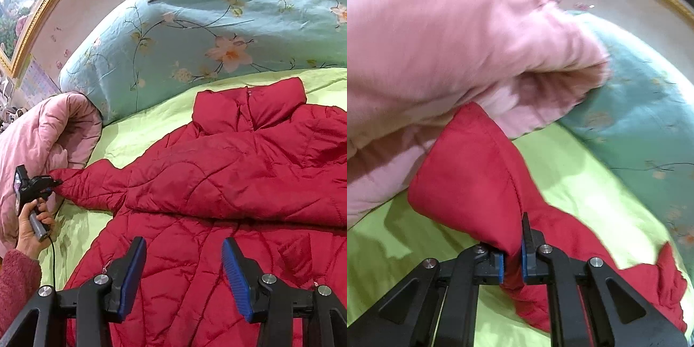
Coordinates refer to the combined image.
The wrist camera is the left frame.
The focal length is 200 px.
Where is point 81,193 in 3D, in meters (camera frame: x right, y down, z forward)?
(-0.252, 0.051, 0.502)

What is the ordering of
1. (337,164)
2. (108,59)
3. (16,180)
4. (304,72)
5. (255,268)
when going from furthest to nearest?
(108,59)
(16,180)
(304,72)
(337,164)
(255,268)

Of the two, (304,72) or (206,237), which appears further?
(304,72)

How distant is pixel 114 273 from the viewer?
78mm

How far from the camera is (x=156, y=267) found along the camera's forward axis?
256 millimetres

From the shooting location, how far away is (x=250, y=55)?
0.385 metres

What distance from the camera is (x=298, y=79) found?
1.025 ft

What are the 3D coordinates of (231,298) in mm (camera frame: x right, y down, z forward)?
(62, 132, 173)

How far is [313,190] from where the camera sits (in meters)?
0.177

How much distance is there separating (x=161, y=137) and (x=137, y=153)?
85 millimetres

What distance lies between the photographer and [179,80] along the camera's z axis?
20.52 inches

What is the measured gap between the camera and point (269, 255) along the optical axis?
0.610 ft

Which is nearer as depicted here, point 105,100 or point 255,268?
point 255,268

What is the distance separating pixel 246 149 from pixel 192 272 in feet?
0.611

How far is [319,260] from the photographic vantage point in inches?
5.60

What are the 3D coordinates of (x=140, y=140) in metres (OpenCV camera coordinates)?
(-0.096, -0.098, 0.572)

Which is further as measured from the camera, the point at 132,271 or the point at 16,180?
the point at 16,180

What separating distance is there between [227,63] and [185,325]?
1.748ft

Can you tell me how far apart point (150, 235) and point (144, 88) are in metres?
0.464

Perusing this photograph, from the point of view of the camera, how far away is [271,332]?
0.132ft

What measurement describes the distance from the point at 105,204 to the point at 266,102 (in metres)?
0.402

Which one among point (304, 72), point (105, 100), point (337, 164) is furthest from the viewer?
point (105, 100)

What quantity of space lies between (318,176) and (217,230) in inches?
6.10
